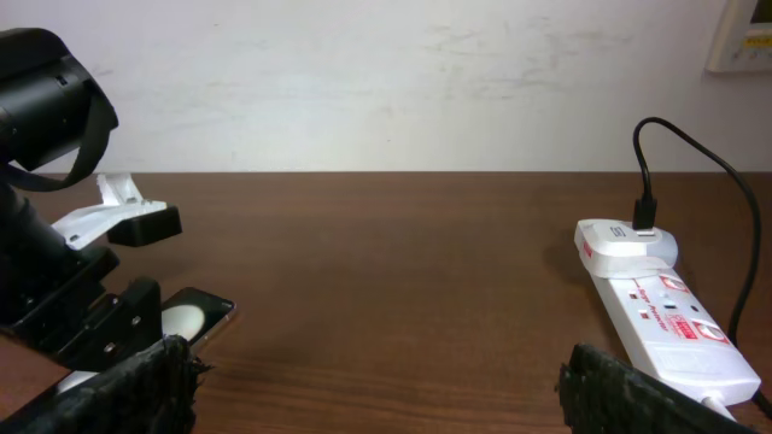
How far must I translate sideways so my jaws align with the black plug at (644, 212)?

Right 22.3 cm

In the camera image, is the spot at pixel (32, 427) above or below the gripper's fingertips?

Below

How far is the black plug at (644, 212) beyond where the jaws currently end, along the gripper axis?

23.3 cm

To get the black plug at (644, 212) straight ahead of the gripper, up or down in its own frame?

Down

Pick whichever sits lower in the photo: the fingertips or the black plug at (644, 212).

The fingertips

